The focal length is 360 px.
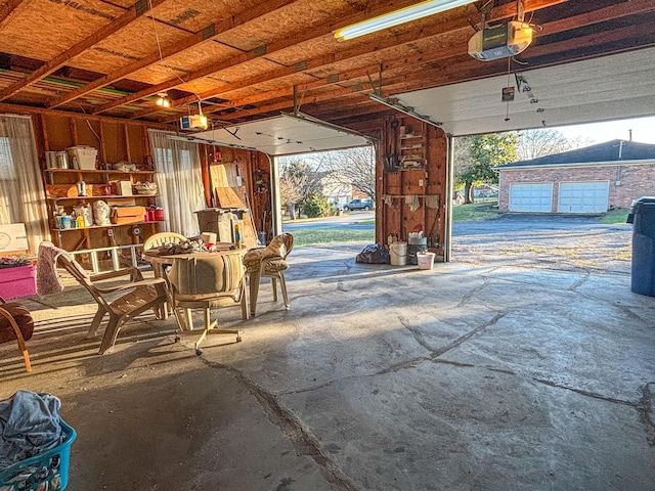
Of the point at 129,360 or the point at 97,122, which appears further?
the point at 97,122

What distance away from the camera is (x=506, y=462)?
73.5 inches

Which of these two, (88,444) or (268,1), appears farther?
(268,1)

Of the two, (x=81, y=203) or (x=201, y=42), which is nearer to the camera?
(x=201, y=42)

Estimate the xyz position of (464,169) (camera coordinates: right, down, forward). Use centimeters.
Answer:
(744, -415, 1956)

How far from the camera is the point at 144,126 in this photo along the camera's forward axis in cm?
775

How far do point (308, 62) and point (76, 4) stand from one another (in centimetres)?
247

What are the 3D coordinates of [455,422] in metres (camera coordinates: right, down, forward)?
(0.79, 1.09, 2.21)

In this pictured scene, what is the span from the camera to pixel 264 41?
4.05 meters

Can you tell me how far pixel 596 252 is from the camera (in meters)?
8.31

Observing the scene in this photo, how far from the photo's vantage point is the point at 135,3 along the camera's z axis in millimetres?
3178

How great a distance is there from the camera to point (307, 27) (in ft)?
12.1

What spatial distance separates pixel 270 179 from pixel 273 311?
253 inches

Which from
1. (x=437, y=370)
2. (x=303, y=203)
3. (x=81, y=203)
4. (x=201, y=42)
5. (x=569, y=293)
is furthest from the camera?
(x=303, y=203)

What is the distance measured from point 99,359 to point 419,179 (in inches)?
254

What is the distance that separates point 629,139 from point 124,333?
26.1 meters

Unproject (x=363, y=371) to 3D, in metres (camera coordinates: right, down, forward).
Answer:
(0.29, 1.01, 2.88)

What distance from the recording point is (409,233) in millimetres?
7703

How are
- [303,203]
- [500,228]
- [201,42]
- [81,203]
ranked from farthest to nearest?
1. [303,203]
2. [500,228]
3. [81,203]
4. [201,42]

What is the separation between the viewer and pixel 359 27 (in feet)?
10.2

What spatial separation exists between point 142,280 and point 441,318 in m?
3.26

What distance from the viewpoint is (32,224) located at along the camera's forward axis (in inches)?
246

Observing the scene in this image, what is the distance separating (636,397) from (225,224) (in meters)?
7.28
